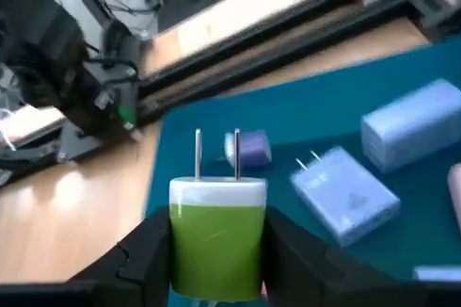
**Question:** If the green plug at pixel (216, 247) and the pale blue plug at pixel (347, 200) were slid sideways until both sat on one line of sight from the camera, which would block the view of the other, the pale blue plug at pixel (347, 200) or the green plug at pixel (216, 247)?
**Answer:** the green plug

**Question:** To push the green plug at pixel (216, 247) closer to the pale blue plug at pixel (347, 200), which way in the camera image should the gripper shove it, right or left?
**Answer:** right

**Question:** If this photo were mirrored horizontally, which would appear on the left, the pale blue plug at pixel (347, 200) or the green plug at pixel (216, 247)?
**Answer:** the pale blue plug

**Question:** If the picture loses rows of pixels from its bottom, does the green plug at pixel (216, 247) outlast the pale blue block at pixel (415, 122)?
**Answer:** no

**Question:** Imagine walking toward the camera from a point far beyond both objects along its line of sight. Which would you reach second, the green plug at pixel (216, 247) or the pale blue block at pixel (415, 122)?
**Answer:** the green plug

